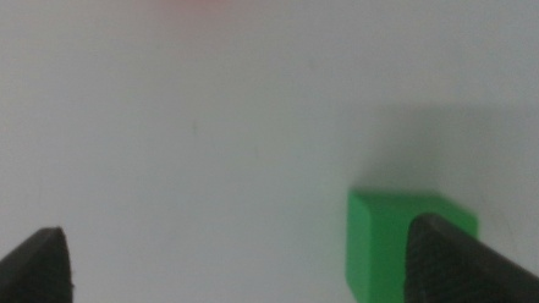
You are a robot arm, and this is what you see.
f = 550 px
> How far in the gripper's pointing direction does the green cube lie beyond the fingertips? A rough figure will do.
13 cm
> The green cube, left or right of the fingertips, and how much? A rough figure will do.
Right by 7 cm
